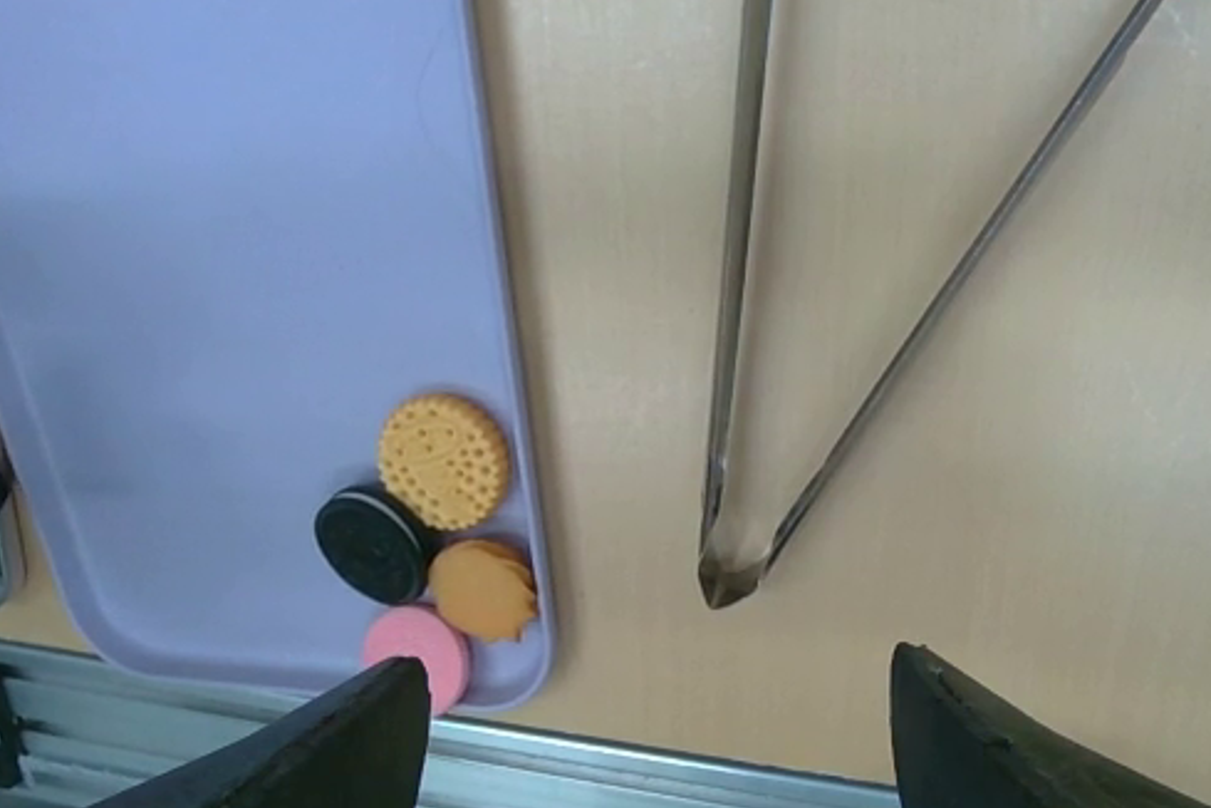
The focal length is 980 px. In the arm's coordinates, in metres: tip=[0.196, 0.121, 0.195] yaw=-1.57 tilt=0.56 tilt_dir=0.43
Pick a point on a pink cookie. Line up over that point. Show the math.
Pink cookie: at (407, 630)
Going straight down, the gripper lands at: (814, 411)
Offset right in the picture ≈ -0.148 m
Offset up in the picture ≈ -0.090 m
Picture right, in the arm's axes = (cos(yaw), sin(yaw)) = (cos(-1.57), sin(-1.57)) = (0.001, -1.000)
Picture up, in the arm's axes = (-sin(yaw), cos(yaw)) = (1.000, 0.001)
Move = offset right × picture right + offset up × picture up = -0.148 × (0.001, -1.000) + (-0.090) × (1.000, 0.001) = (-0.090, 0.148) m
Goal = tip + move = (0.196, 0.121) + (-0.090, 0.148) = (0.106, 0.269) m
Distance to move = √((-0.090)² + 0.148²) = 0.173 m
Lined up to begin with (within 0.02 m)? 0.173 ≥ 0.02, so no
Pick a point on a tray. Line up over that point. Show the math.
Tray: at (199, 159)
Going straight down, the gripper lands at: (814, 411)
Offset right in the picture ≈ -0.204 m
Offset up in the picture ≈ 0.076 m
Picture right, in the arm's axes = (cos(yaw), sin(yaw)) = (cos(-1.57), sin(-1.57)) = (0.001, -1.000)
Picture up, in the arm's axes = (-sin(yaw), cos(yaw)) = (1.000, 0.001)
Move = offset right × picture right + offset up × picture up = -0.204 × (0.001, -1.000) + 0.076 × (1.000, 0.001) = (0.076, 0.204) m
Goal = tip + move = (0.196, 0.121) + (0.076, 0.204) = (0.272, 0.325) m
Distance to move = √(0.076² + 0.204²) = 0.218 m
Lined up to begin with (within 0.02 m)? 0.218 ≥ 0.02, so no
